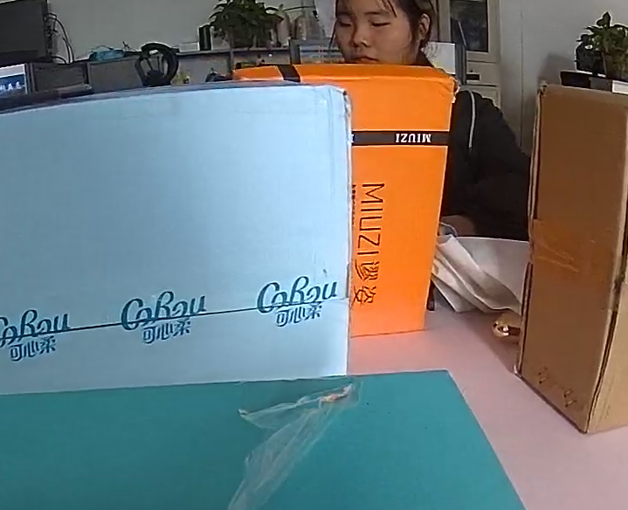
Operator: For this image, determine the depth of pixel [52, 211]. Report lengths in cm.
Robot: 35.9
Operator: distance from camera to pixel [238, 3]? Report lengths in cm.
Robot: 349.2
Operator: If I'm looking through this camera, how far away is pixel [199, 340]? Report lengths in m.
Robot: 0.405
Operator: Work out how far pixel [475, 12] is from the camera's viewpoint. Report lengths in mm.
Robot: 3633
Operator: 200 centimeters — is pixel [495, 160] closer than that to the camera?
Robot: Yes
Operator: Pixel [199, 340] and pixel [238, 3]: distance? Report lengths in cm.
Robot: 344.3
